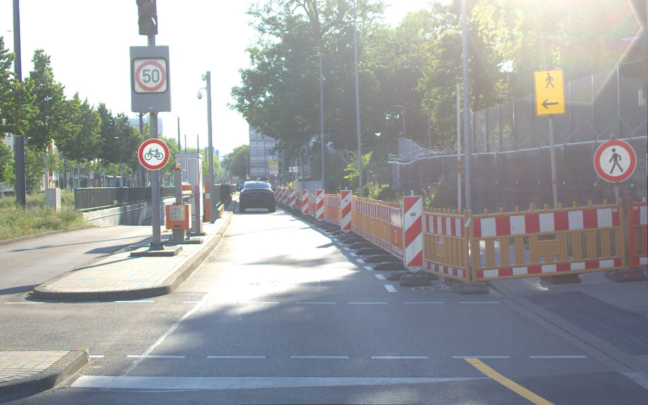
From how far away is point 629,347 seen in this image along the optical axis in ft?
35.2

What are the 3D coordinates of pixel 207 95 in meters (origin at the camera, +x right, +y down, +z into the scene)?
(-4.00, -3.55, 40.30)

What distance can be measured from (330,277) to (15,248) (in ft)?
34.9

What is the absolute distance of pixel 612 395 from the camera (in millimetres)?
8489

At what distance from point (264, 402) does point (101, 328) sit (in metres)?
4.42

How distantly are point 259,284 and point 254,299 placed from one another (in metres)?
2.35

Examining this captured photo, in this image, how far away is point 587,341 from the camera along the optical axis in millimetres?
11296

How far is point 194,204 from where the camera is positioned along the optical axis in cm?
2593

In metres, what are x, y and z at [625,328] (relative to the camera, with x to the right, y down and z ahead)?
(3.12, 1.33, 11.90)

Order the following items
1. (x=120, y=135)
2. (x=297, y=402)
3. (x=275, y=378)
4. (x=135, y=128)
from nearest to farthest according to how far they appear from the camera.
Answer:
1. (x=297, y=402)
2. (x=275, y=378)
3. (x=120, y=135)
4. (x=135, y=128)

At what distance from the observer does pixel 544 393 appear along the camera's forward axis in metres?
8.44

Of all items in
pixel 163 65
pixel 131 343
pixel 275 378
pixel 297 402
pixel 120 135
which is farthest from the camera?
pixel 120 135

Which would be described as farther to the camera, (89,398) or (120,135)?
(120,135)

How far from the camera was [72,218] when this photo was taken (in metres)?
40.7

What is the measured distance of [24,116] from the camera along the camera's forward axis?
37466mm

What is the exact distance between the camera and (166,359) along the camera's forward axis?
10172 millimetres

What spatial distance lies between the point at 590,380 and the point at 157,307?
259 inches

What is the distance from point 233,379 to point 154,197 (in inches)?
2645

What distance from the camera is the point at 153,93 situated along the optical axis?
71.5 feet

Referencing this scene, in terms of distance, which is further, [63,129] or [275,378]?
[63,129]

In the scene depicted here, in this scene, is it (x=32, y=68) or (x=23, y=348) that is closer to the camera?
(x=23, y=348)

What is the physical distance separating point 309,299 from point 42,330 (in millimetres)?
4335

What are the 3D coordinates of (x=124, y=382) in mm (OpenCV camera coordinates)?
(-1510, 1400, 8858)
